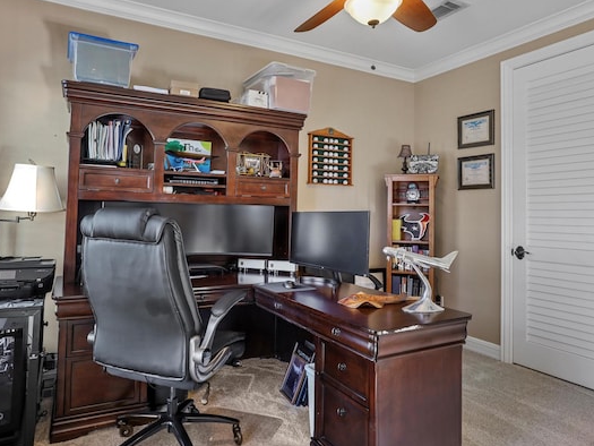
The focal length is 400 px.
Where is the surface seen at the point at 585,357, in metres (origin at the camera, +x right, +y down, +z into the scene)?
(2.02, 0.94, 2.79)

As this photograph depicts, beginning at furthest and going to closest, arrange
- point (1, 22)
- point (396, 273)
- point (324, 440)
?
point (396, 273), point (1, 22), point (324, 440)

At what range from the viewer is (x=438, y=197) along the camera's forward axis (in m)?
3.90

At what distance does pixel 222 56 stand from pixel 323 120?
3.48 feet

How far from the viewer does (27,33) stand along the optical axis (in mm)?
2605

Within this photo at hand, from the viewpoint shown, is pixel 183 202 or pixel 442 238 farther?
pixel 442 238

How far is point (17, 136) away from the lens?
257 cm

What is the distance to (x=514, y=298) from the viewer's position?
3232 millimetres

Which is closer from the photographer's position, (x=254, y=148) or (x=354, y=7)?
(x=354, y=7)

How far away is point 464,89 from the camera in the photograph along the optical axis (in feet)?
12.1

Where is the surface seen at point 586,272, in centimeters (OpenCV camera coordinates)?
(204, 35, 280)

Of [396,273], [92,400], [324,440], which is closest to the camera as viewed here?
[324,440]

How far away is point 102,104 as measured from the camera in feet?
8.04

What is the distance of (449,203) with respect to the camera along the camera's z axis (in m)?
3.79

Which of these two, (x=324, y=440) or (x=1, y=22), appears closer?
(x=324, y=440)

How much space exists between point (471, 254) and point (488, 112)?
4.11 ft

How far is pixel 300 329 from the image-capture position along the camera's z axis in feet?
9.89

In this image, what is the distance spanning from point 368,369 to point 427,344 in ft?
0.88

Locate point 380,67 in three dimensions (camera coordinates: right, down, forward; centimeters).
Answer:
(83, -155, 395)

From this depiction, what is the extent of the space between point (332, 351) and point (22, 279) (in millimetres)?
1548

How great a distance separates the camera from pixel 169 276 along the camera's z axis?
1619 millimetres

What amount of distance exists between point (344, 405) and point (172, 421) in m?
0.85

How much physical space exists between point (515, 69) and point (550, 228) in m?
1.33
